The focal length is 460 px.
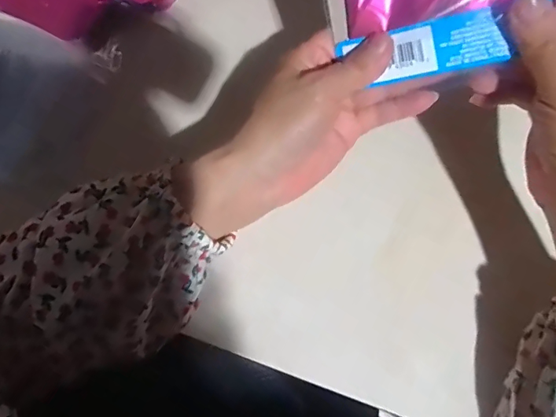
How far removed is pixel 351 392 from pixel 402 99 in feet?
0.625

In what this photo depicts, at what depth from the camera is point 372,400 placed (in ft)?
1.074

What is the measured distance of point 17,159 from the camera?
0.339 metres

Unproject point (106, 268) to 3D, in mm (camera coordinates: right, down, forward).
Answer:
(-92, 31, 242)

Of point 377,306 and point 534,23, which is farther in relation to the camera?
point 377,306

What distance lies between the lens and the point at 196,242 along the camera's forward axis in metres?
0.263

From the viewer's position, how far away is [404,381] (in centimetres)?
32.9

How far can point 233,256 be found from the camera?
0.323 m

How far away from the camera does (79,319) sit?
257 millimetres

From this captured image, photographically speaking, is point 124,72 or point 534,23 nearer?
point 534,23

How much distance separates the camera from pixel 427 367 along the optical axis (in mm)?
330

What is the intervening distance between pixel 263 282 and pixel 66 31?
0.253m

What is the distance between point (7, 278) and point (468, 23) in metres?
0.291

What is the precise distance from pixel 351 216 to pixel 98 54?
238 millimetres

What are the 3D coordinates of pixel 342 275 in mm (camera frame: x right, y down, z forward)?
(42, 43, 333)

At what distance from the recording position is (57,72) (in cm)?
34.8

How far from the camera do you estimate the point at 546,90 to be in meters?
0.240

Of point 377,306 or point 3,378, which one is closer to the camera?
point 3,378

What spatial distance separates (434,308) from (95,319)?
219 millimetres

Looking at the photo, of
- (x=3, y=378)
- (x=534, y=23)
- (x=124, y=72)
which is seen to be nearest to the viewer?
(x=534, y=23)

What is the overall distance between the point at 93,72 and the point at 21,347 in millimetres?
213

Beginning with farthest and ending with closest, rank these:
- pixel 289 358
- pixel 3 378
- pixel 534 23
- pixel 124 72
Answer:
pixel 124 72
pixel 289 358
pixel 3 378
pixel 534 23

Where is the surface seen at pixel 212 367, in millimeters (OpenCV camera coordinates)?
(-53, 121, 376)
